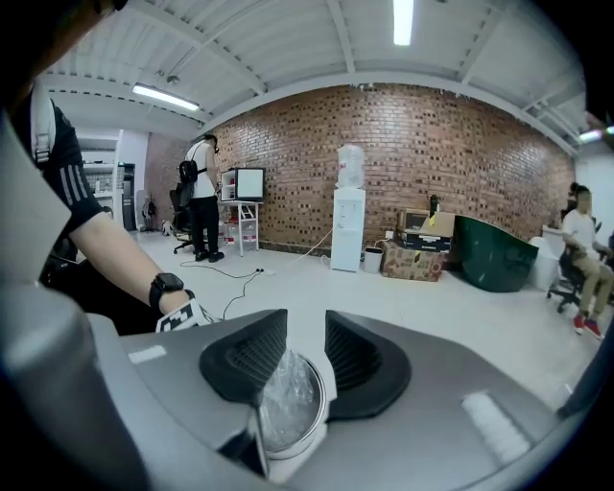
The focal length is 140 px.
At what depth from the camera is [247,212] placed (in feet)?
6.50

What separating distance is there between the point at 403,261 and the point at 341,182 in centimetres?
99.8

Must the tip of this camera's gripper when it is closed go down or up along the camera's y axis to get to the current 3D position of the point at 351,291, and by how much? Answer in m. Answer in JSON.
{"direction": "down", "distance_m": 0.348}

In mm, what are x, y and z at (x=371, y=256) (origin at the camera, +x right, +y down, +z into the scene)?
(661, 156, 1407)

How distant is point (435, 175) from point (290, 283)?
200.4 centimetres

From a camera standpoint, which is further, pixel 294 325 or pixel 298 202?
pixel 298 202

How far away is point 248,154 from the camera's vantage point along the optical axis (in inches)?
82.56

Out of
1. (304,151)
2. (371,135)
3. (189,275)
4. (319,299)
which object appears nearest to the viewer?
(319,299)

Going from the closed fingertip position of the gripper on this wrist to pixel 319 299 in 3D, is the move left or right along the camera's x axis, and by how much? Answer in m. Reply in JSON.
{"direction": "right", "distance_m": 0.099}

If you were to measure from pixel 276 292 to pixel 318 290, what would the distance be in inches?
12.87

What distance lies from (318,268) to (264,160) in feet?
5.88

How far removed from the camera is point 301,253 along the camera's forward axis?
2077 mm

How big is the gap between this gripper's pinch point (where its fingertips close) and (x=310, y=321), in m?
0.79

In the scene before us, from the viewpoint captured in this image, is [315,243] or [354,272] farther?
[315,243]

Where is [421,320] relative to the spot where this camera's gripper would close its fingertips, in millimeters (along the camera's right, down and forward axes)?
(721, 444, 591)

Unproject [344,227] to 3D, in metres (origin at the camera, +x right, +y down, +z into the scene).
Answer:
(0.371, -0.133, 1.395)

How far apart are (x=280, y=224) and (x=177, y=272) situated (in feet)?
4.82

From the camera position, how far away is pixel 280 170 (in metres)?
1.96

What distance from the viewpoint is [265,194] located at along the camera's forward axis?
6.452ft

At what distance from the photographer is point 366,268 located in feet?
4.79

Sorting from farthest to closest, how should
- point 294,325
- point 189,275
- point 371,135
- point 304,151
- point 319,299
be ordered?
1. point 304,151
2. point 371,135
3. point 189,275
4. point 319,299
5. point 294,325

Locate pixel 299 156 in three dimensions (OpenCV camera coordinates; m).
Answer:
(-0.100, -1.158, 1.821)

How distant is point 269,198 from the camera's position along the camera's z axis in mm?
2120

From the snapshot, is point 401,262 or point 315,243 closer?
point 401,262

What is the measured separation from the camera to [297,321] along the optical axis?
0.77 m

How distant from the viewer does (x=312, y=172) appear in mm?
1810

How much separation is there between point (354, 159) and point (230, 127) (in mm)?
2498
